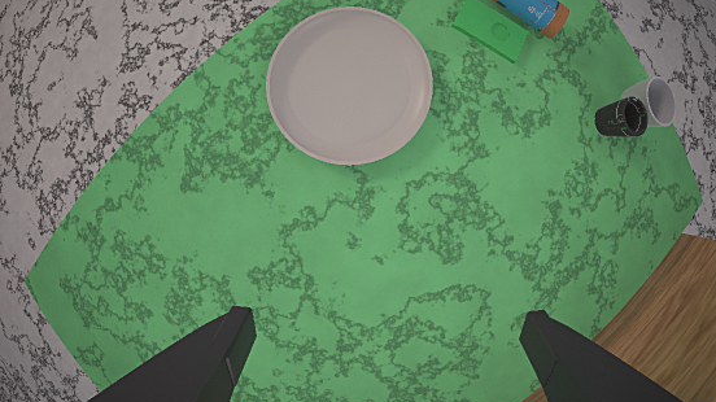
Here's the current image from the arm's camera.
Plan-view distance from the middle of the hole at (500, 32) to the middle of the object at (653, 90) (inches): 8.7
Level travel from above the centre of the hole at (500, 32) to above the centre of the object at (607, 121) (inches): 7.0
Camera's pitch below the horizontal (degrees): 86
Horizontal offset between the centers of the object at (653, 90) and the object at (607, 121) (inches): 2.5
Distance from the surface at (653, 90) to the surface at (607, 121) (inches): 4.3
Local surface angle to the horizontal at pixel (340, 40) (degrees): 0
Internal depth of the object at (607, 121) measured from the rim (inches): 2.1
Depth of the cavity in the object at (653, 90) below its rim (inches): 2.2
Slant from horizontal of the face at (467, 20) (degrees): 0
